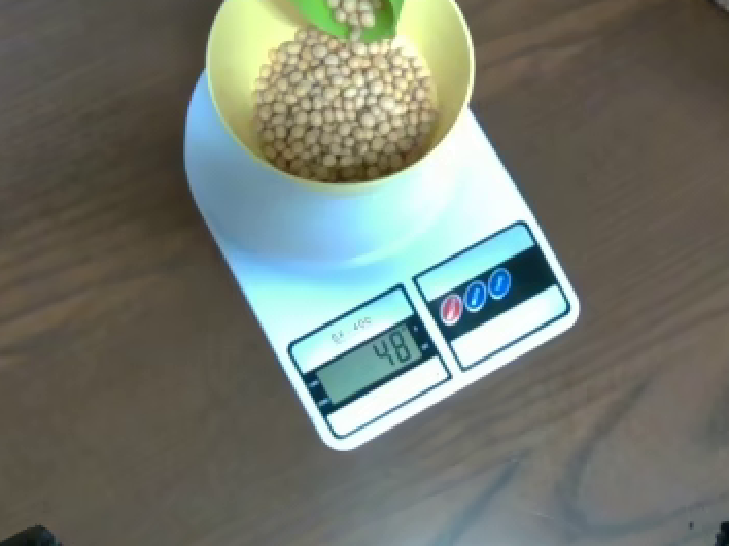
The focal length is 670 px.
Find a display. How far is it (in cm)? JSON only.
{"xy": [359, 369], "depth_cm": 34.0}
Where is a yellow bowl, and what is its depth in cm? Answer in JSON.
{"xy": [258, 21], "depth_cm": 31.9}
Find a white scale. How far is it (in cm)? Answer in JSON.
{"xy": [392, 326], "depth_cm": 34.2}
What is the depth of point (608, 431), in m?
0.356
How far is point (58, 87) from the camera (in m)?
0.378
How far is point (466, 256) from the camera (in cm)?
34.7
